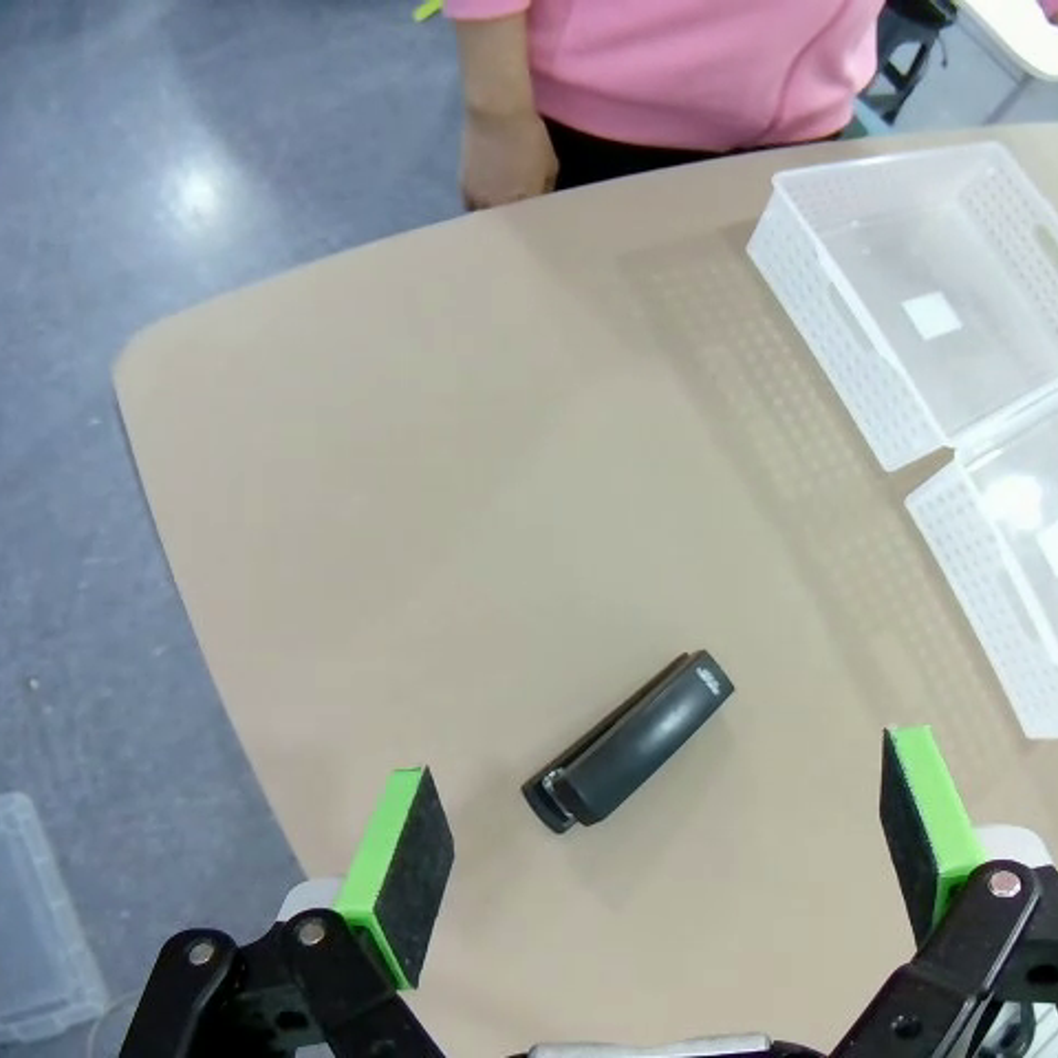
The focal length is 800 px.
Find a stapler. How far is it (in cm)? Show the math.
Position in the image: (629, 737)
Edge pixels: (540, 820), (724, 670)
Size in pixels = √((724 − 540)² + (820 − 670)²) = 237 px
True size ≈ 12.3 cm
Depth = focal length × true size / size in pixels = 800 × 12.3 / 237 = 41.5 cm
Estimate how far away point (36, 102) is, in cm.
142.3
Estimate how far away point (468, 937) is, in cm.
37.2
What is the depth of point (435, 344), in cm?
46.8
